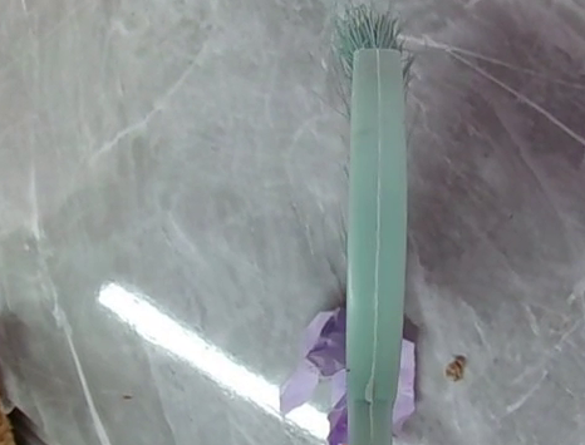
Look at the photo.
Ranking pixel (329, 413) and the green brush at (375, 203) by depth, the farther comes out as pixel (329, 413).
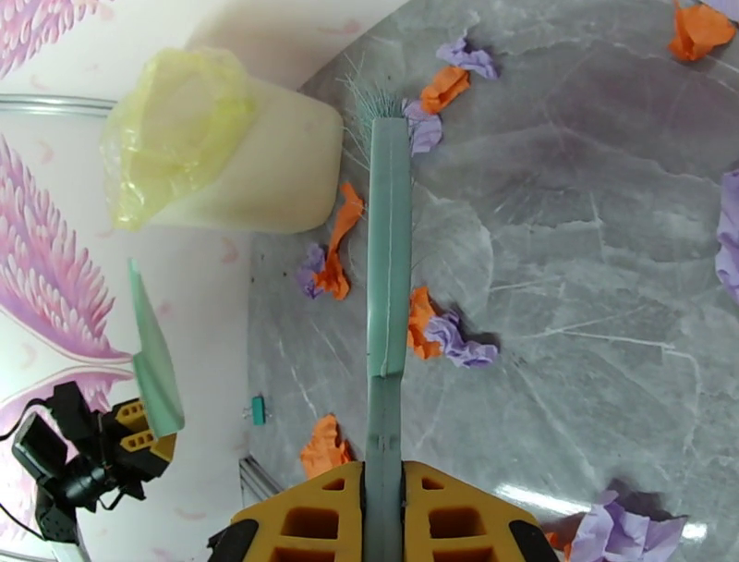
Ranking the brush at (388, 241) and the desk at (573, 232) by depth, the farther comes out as the desk.
